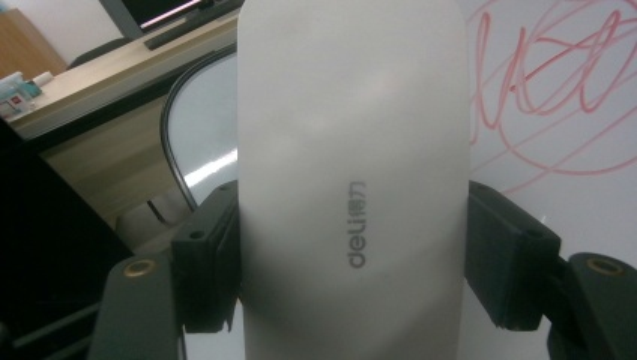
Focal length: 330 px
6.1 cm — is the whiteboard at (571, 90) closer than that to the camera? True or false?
False.

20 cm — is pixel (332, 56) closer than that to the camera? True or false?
True.

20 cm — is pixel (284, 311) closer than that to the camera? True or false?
True.

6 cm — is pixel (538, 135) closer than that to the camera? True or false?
False.

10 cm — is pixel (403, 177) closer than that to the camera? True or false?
True.

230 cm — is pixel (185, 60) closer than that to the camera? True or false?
True.

